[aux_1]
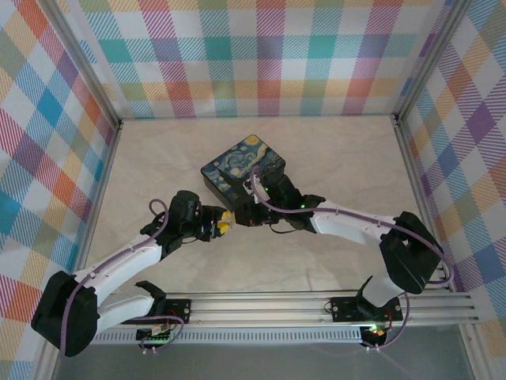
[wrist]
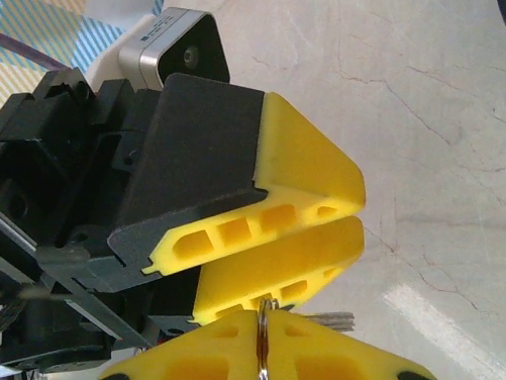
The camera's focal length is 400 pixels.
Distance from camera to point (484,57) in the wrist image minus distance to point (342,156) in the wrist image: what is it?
0.083 metres
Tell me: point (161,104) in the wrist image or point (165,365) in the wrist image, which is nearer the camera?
point (165,365) in the wrist image
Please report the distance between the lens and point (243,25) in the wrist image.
0.362 metres
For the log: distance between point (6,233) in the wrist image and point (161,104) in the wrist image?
0.052 metres
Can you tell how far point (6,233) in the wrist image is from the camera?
0.098 metres
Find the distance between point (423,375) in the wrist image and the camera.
0.062 metres
